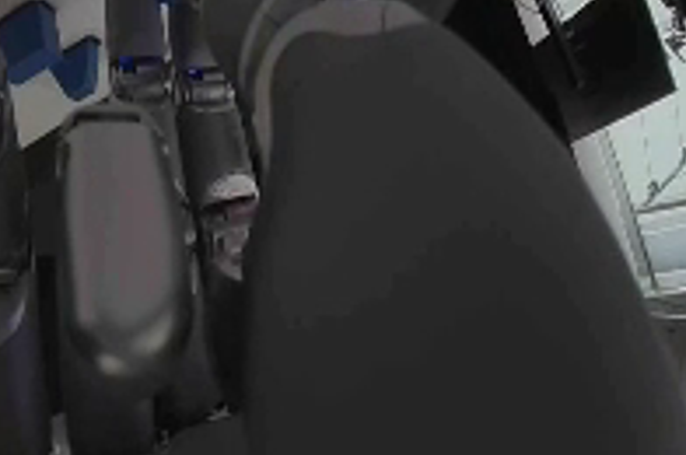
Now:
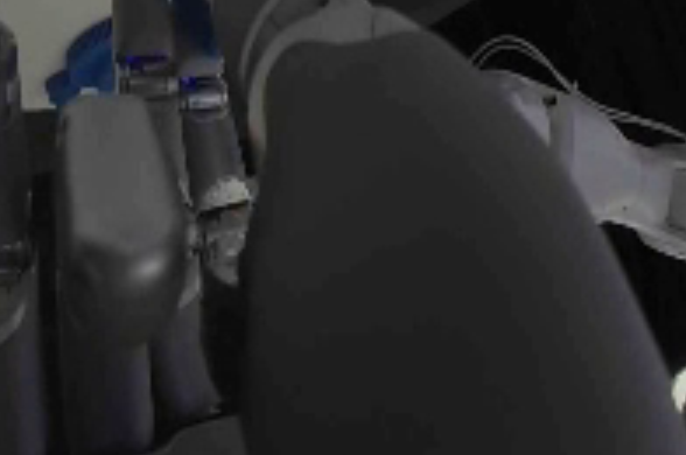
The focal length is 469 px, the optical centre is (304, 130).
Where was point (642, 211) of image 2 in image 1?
hidden
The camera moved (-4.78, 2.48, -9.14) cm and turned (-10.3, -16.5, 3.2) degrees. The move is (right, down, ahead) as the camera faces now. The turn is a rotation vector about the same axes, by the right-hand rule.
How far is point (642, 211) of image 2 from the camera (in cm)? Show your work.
Match in image 1: hidden, so can't triangulate
Depth: about 51.8 cm
